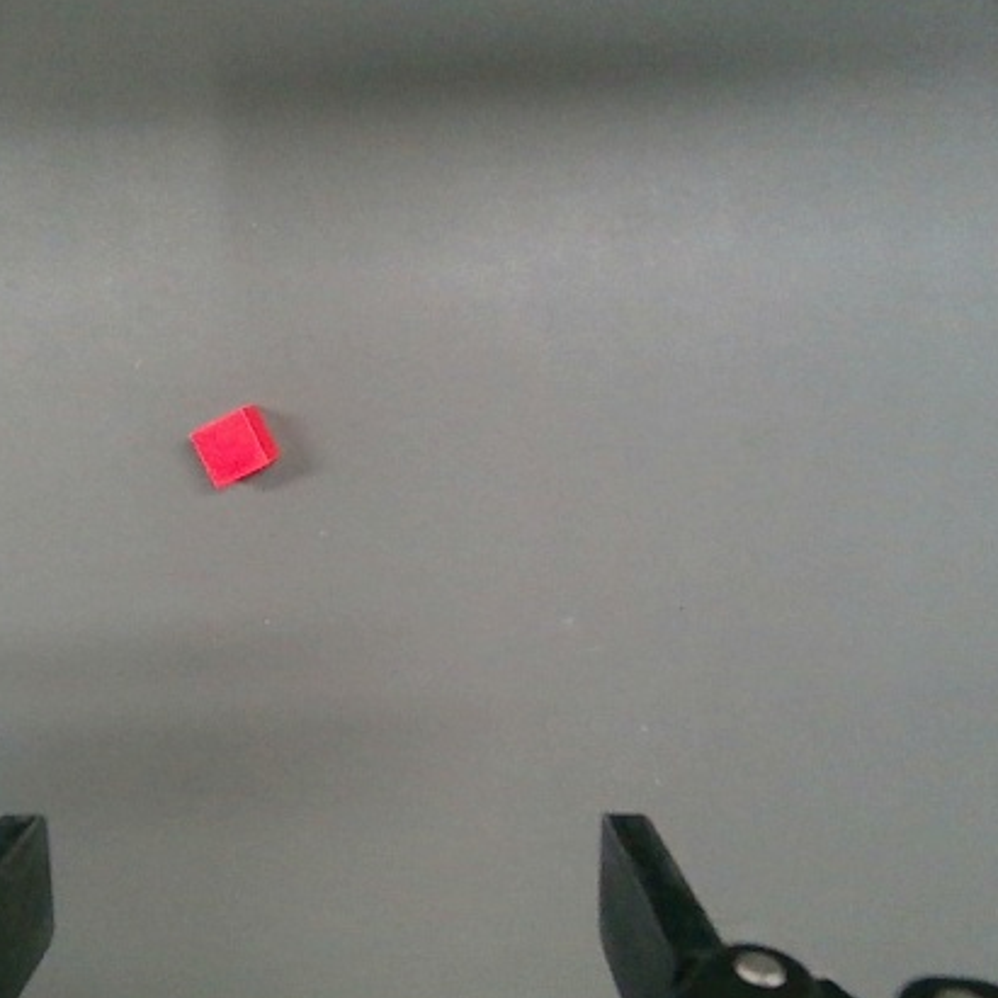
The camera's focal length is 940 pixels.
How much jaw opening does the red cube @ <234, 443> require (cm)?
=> roughly 4.4cm
